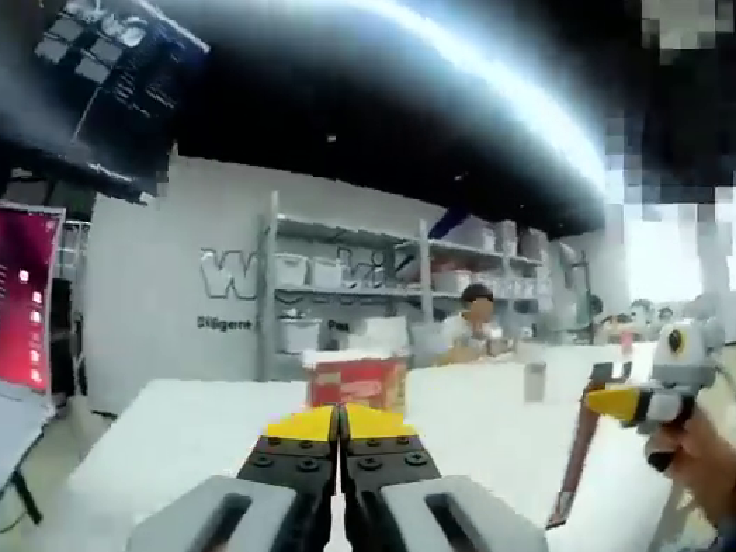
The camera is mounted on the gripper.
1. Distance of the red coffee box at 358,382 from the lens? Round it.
2 feet
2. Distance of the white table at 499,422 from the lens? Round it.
2 feet
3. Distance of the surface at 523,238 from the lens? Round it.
15 feet
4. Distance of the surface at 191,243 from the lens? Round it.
8 feet
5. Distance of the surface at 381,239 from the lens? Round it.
10 feet
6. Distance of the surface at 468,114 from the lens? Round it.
7 feet
